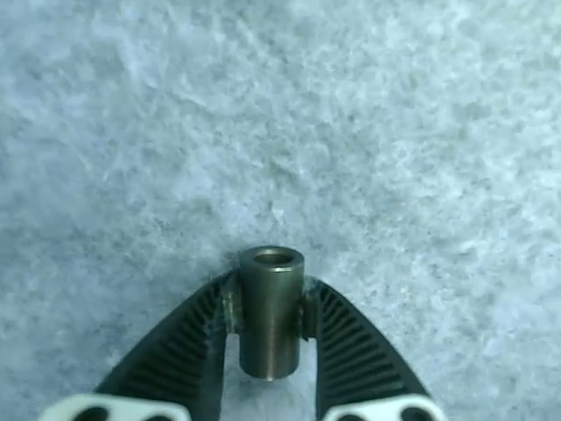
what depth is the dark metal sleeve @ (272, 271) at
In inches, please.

Approximately 4.2 in.

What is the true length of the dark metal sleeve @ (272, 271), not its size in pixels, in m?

Approximately 0.039 m.

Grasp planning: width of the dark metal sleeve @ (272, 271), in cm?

Approximately 1.6 cm.

